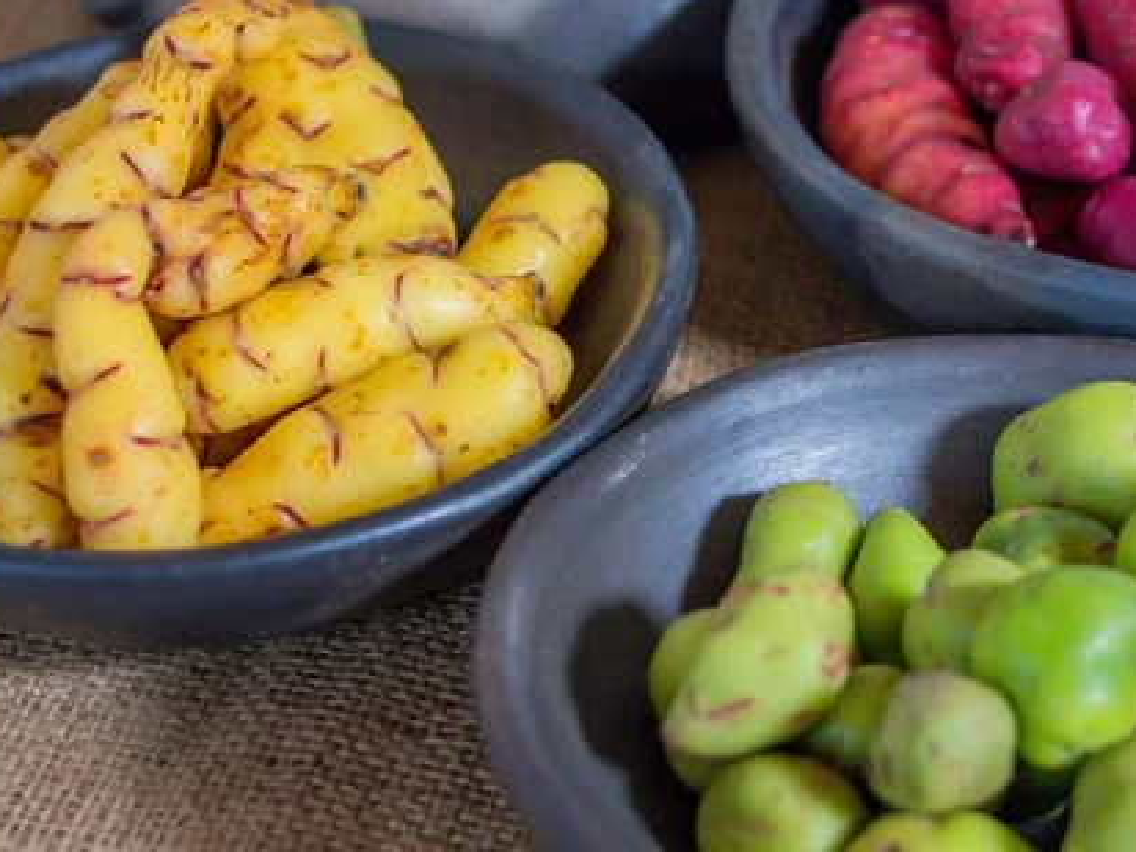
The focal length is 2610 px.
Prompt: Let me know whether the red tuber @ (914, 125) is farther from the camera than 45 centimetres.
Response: Yes.

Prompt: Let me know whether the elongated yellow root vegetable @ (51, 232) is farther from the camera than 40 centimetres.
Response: Yes.

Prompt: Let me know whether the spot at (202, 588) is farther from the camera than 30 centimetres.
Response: Yes.

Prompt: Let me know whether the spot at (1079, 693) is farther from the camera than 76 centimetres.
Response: No.

